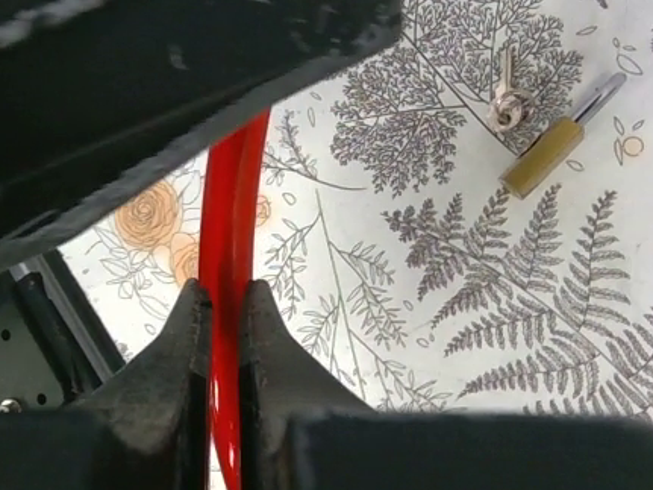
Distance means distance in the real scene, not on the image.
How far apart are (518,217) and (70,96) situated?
0.235 m

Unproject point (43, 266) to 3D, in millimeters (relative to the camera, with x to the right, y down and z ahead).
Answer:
(-155, 12, 342)

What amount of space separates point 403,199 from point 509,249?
48 mm

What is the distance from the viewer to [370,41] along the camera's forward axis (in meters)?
0.102

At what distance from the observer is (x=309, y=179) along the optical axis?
30.3cm

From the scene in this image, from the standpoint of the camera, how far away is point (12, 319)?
1.100 ft

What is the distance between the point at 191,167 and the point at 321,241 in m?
0.075

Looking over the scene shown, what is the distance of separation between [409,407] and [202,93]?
233mm

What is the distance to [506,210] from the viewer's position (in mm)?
284

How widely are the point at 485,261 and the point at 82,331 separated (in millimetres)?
205

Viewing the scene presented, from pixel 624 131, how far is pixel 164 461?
0.269m

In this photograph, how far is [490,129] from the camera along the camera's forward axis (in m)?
0.285

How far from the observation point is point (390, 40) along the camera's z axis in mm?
105

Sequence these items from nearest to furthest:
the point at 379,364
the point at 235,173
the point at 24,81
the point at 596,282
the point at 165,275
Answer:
the point at 24,81
the point at 235,173
the point at 596,282
the point at 379,364
the point at 165,275

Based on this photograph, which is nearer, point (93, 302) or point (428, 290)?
point (428, 290)

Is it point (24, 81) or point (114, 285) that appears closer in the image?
point (24, 81)

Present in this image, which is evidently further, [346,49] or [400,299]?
[400,299]

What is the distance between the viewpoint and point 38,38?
0.229ft

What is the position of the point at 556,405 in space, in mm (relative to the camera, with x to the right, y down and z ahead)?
(90, 64, 280)

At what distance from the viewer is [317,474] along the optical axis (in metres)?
0.034

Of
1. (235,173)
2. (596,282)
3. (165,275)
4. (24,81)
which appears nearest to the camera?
(24,81)

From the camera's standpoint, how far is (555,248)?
0.918 ft

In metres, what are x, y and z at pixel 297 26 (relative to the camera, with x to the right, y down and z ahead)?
(-0.004, -0.031, 0.093)
